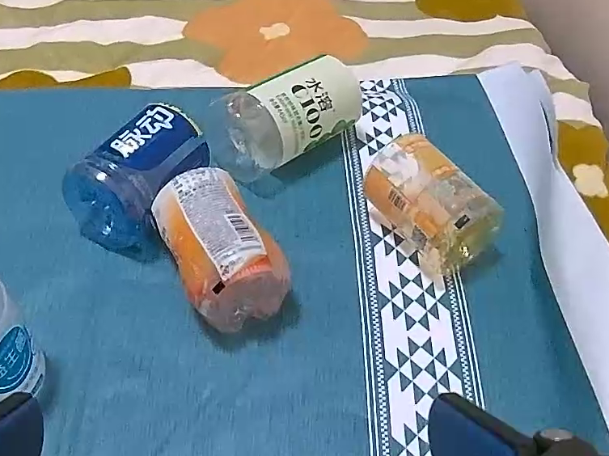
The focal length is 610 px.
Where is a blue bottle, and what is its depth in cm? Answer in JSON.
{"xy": [107, 191], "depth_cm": 35.4}
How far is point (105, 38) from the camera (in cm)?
89.4
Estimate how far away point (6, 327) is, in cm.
28.1
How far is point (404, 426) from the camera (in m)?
0.312
